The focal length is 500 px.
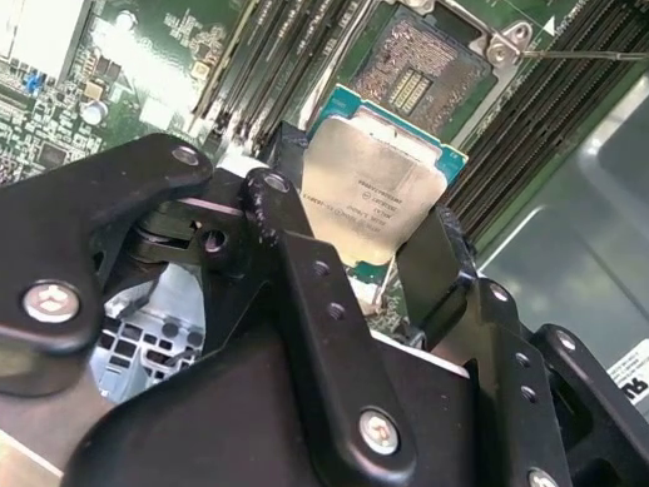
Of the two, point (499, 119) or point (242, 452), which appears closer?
point (242, 452)

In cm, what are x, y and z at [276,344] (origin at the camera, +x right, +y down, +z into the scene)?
(-0.8, 1.6, 8.0)

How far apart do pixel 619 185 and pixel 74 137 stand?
9.95 inches

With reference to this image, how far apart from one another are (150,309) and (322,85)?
0.18 metres

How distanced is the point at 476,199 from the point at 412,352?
182 mm

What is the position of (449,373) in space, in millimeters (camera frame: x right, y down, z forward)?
(23, 24, 95)

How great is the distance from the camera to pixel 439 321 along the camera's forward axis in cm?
13.0

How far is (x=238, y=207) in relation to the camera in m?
0.11

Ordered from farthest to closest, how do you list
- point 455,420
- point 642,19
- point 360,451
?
1. point 642,19
2. point 455,420
3. point 360,451

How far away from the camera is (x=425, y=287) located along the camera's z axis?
141 millimetres

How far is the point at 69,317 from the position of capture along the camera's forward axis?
0.06 meters

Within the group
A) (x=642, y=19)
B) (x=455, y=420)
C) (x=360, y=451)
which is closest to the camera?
(x=360, y=451)

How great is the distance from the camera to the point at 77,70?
0.22 metres

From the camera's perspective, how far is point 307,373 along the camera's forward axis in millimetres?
71

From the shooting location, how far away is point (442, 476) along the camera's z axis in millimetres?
73

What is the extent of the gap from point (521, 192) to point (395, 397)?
0.21 meters

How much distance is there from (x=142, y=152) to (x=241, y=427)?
0.06 m

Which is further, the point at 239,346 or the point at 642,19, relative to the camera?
the point at 642,19

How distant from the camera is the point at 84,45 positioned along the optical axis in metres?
0.21

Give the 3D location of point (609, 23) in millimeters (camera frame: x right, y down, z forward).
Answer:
(125, -96, 209)

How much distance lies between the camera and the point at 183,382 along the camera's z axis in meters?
0.07

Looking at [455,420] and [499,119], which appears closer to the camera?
[455,420]

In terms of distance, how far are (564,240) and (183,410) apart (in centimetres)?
21.6
